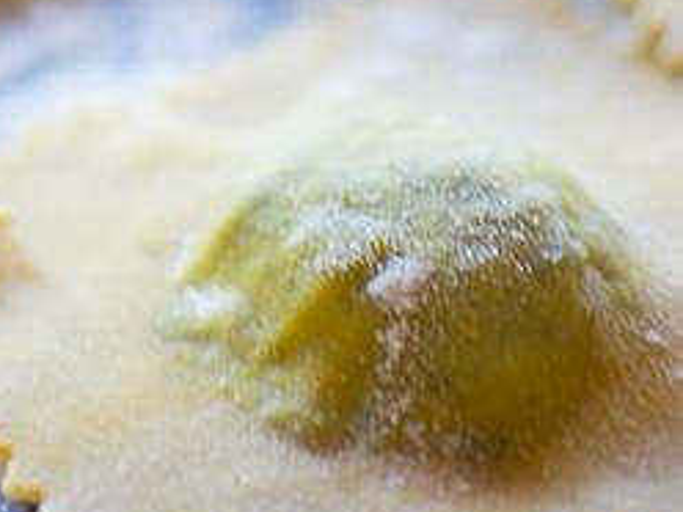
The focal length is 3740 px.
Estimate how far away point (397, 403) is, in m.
0.252
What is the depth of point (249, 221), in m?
0.265
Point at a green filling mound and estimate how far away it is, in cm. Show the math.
Position in the image: (414, 306)
Opposite edges: (177, 306), (634, 312)
Size in pixels = sqrt((634 - 177)**2 + (312 - 306)**2) = 457 px
Actual size ~ 3.1 cm
Distance = focal length * actual size / size in pixels = 3740 * 3.1 / 457 = 25.4 cm
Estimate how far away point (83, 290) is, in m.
0.268
